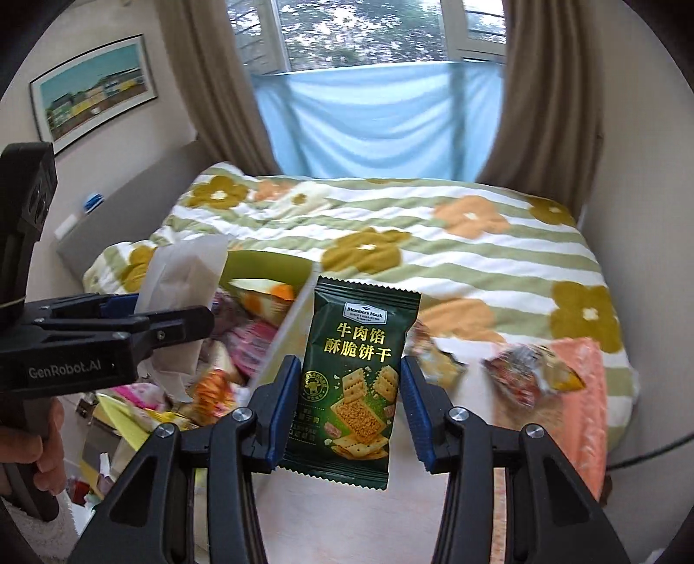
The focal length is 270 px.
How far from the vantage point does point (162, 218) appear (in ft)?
3.351

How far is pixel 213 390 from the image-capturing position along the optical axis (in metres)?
0.254

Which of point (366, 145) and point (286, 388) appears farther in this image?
point (366, 145)

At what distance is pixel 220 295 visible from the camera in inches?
12.80

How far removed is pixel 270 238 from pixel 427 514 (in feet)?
2.969

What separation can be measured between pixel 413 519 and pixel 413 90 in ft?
4.564

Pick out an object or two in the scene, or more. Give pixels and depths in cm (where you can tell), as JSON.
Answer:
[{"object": "dark green cracker packet", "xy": [354, 377], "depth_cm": 10.7}, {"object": "box", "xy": [260, 264], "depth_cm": 34.4}, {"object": "pale table", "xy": [472, 372], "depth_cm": 30.1}, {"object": "white pack", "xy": [182, 277]}, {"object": "orange cloth", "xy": [587, 427]}]

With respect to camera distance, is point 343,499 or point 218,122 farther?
point 218,122

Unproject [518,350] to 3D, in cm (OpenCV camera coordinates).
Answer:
(19.6, 6.3, 25.4)

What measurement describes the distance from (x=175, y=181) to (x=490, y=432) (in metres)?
1.491

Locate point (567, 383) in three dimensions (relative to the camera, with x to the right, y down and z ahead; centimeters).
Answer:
(24.2, 9.6, 20.4)

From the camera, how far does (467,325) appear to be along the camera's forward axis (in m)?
0.543

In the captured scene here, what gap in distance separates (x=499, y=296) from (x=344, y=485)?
0.542 m

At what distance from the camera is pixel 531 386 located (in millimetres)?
215

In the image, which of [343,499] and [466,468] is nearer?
[466,468]

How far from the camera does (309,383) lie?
107mm

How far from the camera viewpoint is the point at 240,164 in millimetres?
1270

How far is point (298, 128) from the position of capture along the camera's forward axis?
3.962ft
